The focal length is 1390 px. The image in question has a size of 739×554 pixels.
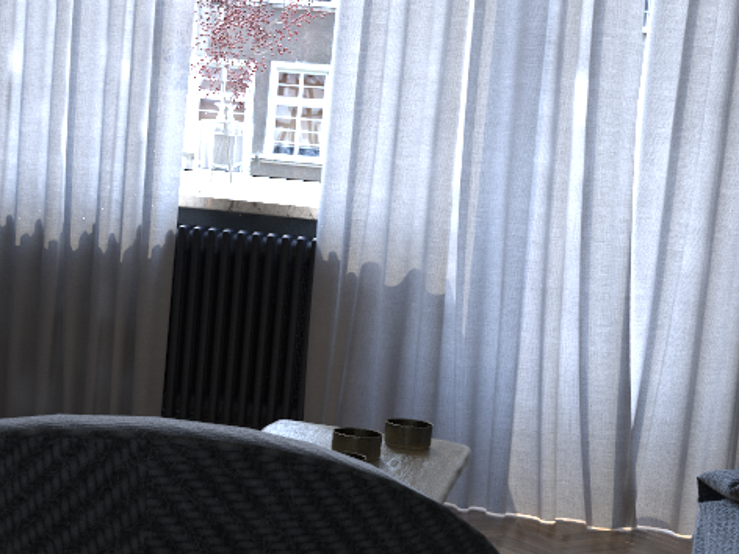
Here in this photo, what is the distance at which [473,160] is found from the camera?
4.01 meters

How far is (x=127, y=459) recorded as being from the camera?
0.61 metres

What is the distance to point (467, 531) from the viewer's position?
71 cm

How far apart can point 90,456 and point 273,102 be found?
398 centimetres

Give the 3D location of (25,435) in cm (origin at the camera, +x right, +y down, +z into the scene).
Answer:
(-15, 7, 61)

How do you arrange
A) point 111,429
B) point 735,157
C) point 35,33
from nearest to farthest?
point 111,429 → point 735,157 → point 35,33

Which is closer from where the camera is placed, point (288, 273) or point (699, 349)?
point (699, 349)

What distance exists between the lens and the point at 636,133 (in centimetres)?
401

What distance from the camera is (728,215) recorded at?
393cm

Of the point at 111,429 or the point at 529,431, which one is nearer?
the point at 111,429

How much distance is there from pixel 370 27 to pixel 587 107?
2.17ft

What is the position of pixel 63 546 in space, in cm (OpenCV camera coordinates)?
(-14, 12, 62)

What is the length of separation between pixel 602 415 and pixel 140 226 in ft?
4.91

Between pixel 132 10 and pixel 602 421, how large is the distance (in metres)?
1.84

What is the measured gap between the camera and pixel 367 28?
159 inches

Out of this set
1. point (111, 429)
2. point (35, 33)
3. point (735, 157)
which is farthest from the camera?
point (35, 33)

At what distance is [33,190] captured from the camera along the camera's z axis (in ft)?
14.0

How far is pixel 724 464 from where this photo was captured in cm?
401

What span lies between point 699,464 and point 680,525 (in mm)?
186

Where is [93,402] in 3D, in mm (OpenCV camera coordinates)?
(-853, 389, 4242)

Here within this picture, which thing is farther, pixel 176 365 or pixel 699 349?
pixel 176 365

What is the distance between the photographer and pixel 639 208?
3993mm

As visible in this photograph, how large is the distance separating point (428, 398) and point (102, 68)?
1.40m
